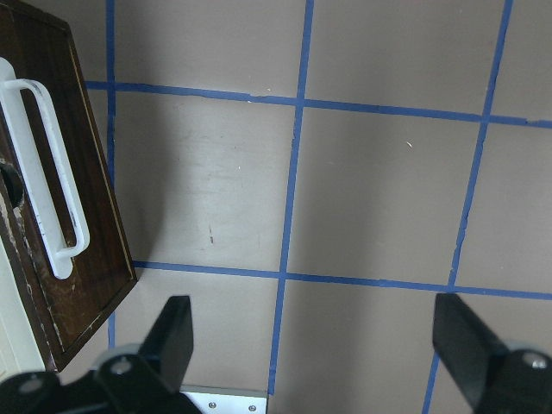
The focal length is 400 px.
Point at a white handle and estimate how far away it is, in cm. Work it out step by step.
Pixel: (60, 254)
Edges: (19, 79), (72, 256)
Apparent span = sqrt((72 - 19)^2 + (256 - 79)^2) = 185 px
Physical span ≈ 16.2 cm
Distance from the camera = focal length * physical span / apparent span = 400 * 16.2 / 185 = 35.0 cm
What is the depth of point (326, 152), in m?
0.523
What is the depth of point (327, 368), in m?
0.596
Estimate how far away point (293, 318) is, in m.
0.577
